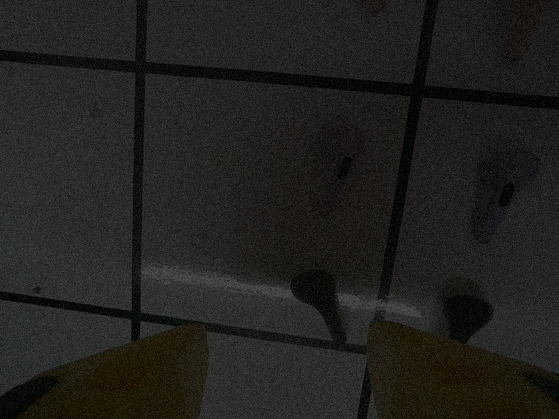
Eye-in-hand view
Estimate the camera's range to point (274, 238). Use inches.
5.2
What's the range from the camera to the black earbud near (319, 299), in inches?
4.9
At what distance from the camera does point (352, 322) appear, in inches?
5.4
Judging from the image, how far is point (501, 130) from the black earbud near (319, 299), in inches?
3.4
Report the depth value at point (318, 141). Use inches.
4.8
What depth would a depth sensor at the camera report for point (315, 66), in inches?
4.7
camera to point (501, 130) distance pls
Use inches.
4.6
